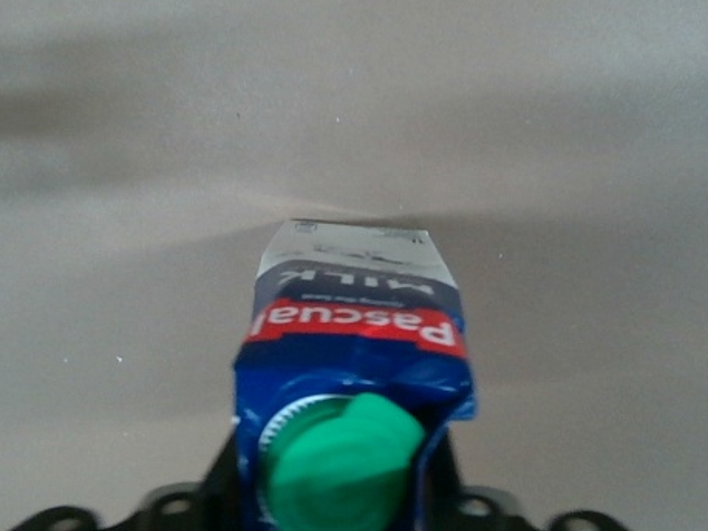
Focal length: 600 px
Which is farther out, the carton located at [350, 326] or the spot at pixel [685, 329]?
The spot at pixel [685, 329].
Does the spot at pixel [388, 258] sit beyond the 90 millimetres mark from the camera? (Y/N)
Y.
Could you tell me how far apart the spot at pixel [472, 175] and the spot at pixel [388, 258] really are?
Approximately 11.9 centimetres.
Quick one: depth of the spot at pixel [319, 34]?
Approximately 28.7 centimetres.
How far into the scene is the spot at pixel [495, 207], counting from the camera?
Approximately 30.6 centimetres.
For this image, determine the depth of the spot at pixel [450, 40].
Approximately 28.6 centimetres.
